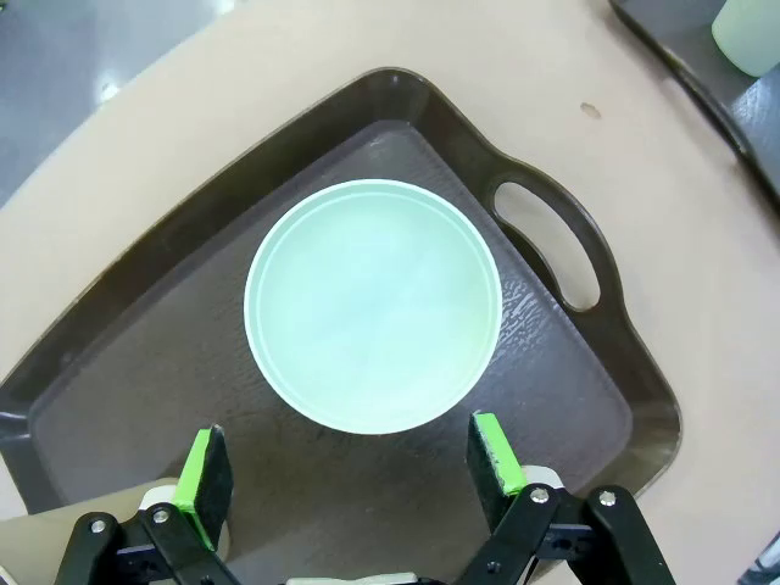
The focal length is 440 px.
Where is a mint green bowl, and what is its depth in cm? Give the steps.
Position in the image: (372, 306)
Endpoints: (244, 307), (501, 307)
Apparent size = 501 - 244 = 257 px
Actual size: about 11.3 cm
Distance = focal length * actual size / apparent size = 440 * 11.3 / 257 = 19.3 cm
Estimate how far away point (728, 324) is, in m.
0.23
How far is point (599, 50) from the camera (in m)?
0.26
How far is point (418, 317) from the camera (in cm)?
19.6
